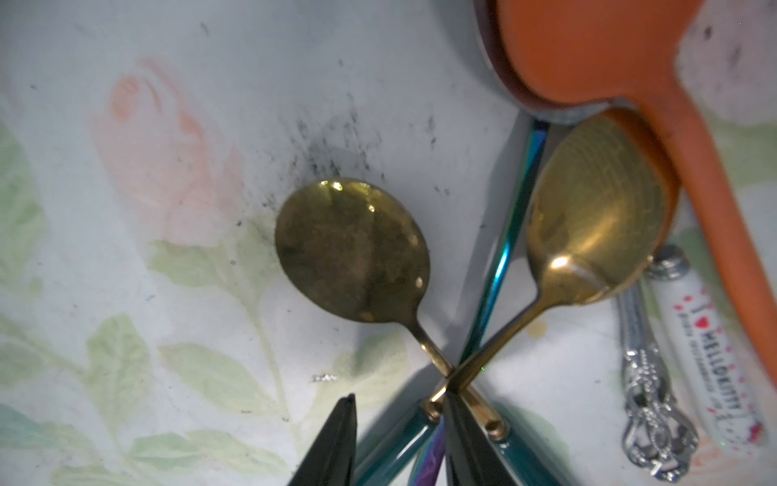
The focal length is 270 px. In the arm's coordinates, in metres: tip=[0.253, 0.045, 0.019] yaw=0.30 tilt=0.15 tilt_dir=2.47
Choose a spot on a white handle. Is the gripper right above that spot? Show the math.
White handle: at (706, 349)
Where the gripper would land: (393, 382)
Offset right in the image ~ 0.097 m
Offset up in the image ~ 0.026 m
Image right, in the arm's axes = (cos(yaw), sin(yaw)) = (cos(0.30), sin(0.30)) = (0.955, 0.296)
Image up, in the arm's axes = (-sin(yaw), cos(yaw)) = (-0.296, 0.955)
Move = offset right * image right + offset up * image up = 0.097 * (0.955, 0.296) + 0.026 * (-0.296, 0.955) = (0.085, 0.054) m
Target = tip + move = (0.253, 0.045) + (0.085, 0.054) = (0.338, 0.099) m
Length of the move = sqrt(0.085**2 + 0.054**2) = 0.101 m
Lined up (within 0.02 m)? 0.101 >= 0.02, so no
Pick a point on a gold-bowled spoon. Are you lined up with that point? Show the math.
Gold-bowled spoon: at (353, 252)
Where the gripper would land: (393, 382)
Offset right in the image ~ -0.011 m
Offset up in the image ~ 0.052 m
Image right, in the arm's axes = (cos(yaw), sin(yaw)) = (cos(0.30), sin(0.30)) = (0.955, 0.296)
Image up, in the arm's axes = (-sin(yaw), cos(yaw)) = (-0.296, 0.955)
Move = offset right * image right + offset up * image up = -0.011 * (0.955, 0.296) + 0.052 * (-0.296, 0.955) = (-0.026, 0.046) m
Target = tip + move = (0.253, 0.045) + (-0.026, 0.046) = (0.227, 0.091) m
Length of the move = sqrt((-0.026)**2 + 0.046**2) = 0.053 m
Lined up (within 0.02 m)? 0.053 >= 0.02, so no
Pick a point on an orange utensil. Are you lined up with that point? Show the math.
Orange utensil: at (588, 50)
Where the gripper would land: (393, 382)
Offset right in the image ~ 0.041 m
Offset up in the image ~ 0.098 m
Image right, in the arm's axes = (cos(yaw), sin(yaw)) = (cos(0.30), sin(0.30)) = (0.955, 0.296)
Image up, in the arm's axes = (-sin(yaw), cos(yaw)) = (-0.296, 0.955)
Move = offset right * image right + offset up * image up = 0.041 * (0.955, 0.296) + 0.098 * (-0.296, 0.955) = (0.010, 0.106) m
Target = tip + move = (0.253, 0.045) + (0.010, 0.106) = (0.263, 0.151) m
Length of the move = sqrt(0.010**2 + 0.106**2) = 0.106 m
Lined up (within 0.02 m)? 0.106 >= 0.02, so no
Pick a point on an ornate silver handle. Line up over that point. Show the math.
Ornate silver handle: at (648, 378)
Where the gripper would land: (393, 382)
Offset right in the image ~ 0.090 m
Offset up in the image ~ 0.008 m
Image right, in the arm's axes = (cos(yaw), sin(yaw)) = (cos(0.30), sin(0.30)) = (0.955, 0.296)
Image up, in the arm's axes = (-sin(yaw), cos(yaw)) = (-0.296, 0.955)
Move = offset right * image right + offset up * image up = 0.090 * (0.955, 0.296) + 0.008 * (-0.296, 0.955) = (0.084, 0.034) m
Target = tip + move = (0.253, 0.045) + (0.084, 0.034) = (0.337, 0.079) m
Length of the move = sqrt(0.084**2 + 0.034**2) = 0.091 m
Lined up before moving (within 0.02 m)? 0.091 >= 0.02, so no
